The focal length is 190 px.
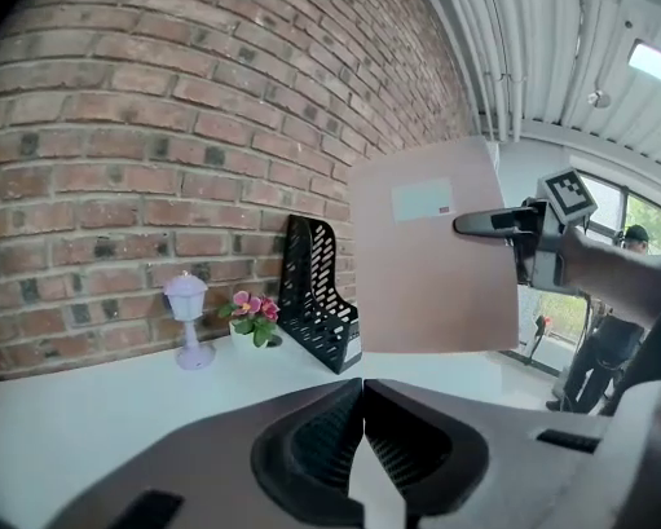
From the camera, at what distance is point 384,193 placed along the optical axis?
297 millimetres

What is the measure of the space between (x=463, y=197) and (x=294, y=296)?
16.49 inches

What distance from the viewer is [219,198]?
0.379m

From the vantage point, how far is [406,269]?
26.8 centimetres

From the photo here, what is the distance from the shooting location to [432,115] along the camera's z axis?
2.820ft

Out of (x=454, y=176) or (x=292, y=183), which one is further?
(x=292, y=183)

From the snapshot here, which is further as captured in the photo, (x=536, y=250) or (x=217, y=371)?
(x=217, y=371)

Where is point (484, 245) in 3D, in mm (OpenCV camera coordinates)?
(201, -31, 211)

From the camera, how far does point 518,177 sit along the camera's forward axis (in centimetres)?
157.0

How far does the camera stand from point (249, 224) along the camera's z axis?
1.443 ft

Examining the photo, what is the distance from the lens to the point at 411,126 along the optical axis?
760 millimetres

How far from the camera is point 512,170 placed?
1.599m

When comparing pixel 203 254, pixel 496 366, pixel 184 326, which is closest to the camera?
pixel 184 326

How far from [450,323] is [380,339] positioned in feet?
0.345

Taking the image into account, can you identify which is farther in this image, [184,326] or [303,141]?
[303,141]

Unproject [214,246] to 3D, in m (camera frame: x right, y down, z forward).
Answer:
(-0.249, -0.042, 0.397)

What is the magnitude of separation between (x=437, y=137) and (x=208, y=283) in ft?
4.366

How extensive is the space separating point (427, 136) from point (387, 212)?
948 millimetres

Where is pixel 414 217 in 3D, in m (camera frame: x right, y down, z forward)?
(0.121, -0.071, 0.268)

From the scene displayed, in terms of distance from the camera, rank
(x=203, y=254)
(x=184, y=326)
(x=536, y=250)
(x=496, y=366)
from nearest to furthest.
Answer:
(x=536, y=250), (x=184, y=326), (x=203, y=254), (x=496, y=366)

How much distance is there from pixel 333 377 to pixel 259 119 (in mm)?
580

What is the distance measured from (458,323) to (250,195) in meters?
0.466

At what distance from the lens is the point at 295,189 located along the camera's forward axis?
496 millimetres
